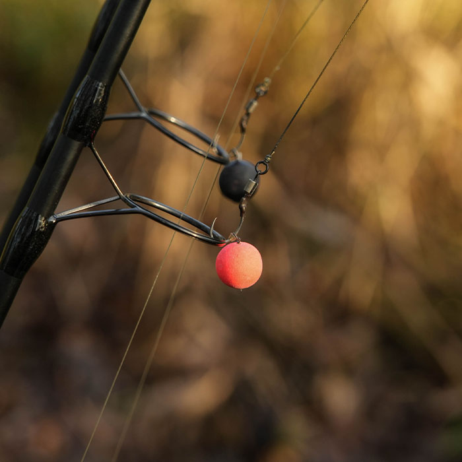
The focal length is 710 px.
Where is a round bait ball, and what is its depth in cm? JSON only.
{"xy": [239, 264], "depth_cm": 21.9}
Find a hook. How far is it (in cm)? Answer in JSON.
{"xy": [240, 222], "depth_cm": 21.9}
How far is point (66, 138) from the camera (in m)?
0.212
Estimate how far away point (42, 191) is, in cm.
21.3
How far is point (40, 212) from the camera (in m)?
0.214
